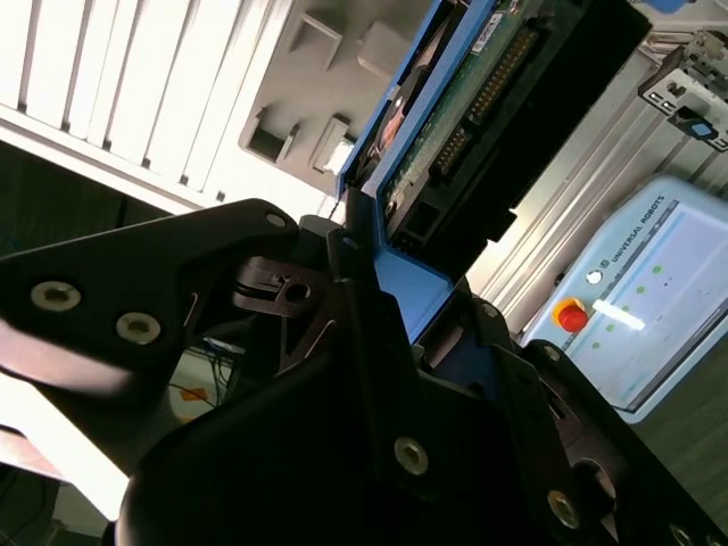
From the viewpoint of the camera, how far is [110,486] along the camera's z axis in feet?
0.21

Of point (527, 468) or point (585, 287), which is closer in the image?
point (527, 468)

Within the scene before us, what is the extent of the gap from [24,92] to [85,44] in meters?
0.08

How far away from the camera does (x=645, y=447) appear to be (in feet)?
0.33

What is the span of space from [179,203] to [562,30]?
45.0 cm

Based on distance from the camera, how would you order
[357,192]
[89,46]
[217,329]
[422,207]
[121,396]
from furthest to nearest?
[89,46] → [357,192] → [422,207] → [217,329] → [121,396]

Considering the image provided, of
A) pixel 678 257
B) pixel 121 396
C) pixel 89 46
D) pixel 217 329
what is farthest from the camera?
pixel 678 257

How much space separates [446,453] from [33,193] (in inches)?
64.29

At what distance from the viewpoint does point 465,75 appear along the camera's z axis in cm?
12.8

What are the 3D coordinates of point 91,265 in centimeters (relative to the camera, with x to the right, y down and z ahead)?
(-4.5, -0.1, 7.4)

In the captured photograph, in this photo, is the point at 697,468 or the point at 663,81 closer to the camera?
the point at 663,81

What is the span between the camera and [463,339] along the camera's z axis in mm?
121

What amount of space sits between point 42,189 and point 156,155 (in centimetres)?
115.5

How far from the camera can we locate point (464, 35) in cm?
13.7

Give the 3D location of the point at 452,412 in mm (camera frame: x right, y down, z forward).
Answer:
(17, 27, 85)

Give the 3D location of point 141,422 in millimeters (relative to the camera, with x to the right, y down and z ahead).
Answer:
(-34, 23, 68)

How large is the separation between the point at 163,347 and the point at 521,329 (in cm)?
55.0

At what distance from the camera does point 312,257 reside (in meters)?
0.11

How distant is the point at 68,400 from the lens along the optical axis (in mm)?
65

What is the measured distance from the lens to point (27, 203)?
135.1cm

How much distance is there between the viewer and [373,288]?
0.10 metres

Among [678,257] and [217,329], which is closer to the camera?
[217,329]

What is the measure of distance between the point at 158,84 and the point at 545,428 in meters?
0.45
